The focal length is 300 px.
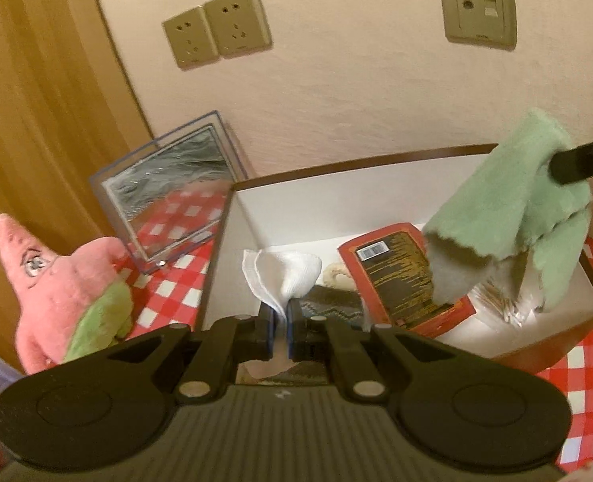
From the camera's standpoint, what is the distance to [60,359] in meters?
0.261

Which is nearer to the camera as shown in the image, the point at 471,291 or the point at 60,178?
the point at 471,291

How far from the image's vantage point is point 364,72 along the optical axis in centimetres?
30.7

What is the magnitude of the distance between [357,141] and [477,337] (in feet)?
0.940

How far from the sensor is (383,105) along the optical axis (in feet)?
1.081

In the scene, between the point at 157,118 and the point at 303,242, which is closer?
the point at 303,242

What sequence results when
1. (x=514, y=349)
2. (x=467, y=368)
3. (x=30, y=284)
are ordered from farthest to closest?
(x=30, y=284), (x=514, y=349), (x=467, y=368)

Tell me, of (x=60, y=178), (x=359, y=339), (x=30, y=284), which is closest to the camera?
(x=359, y=339)

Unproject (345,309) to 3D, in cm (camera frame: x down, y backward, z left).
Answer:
(7.1, -30.1, -5.1)

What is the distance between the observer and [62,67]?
30.1 cm

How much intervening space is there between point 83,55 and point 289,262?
19.90 inches

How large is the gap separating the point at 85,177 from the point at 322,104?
0.395m

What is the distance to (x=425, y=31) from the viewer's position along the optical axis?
24.0cm

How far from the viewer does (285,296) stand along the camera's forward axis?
0.132 metres

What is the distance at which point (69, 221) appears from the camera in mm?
381

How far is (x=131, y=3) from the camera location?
308 mm

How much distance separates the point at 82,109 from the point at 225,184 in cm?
28.6

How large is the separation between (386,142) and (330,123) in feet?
0.259

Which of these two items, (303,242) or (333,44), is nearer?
(333,44)

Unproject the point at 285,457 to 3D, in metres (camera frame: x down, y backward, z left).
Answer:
(0.037, -0.041, 0.001)

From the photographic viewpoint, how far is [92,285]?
0.303 meters

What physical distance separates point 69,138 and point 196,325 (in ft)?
1.278

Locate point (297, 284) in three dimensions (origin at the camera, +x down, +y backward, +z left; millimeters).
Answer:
(21, -143, -1)
